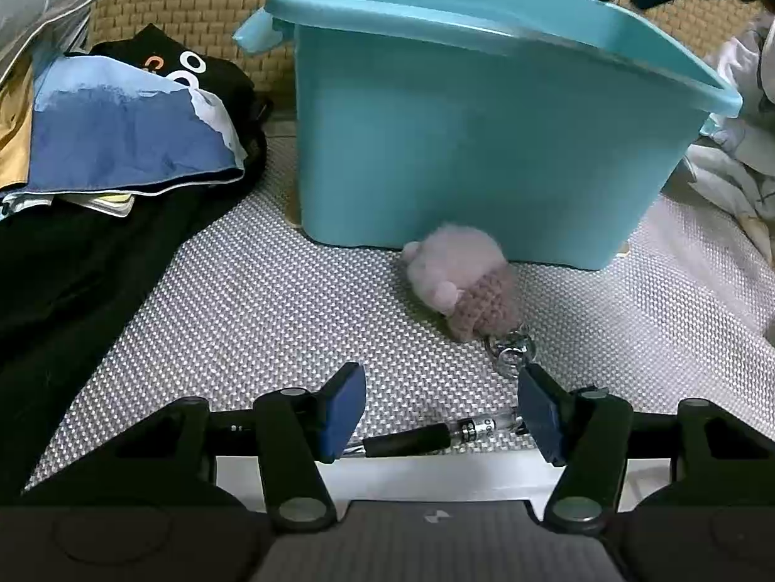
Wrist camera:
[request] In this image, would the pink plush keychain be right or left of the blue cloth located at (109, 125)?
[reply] right
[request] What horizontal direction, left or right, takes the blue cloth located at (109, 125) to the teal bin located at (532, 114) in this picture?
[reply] right
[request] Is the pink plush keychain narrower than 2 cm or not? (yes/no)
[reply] no
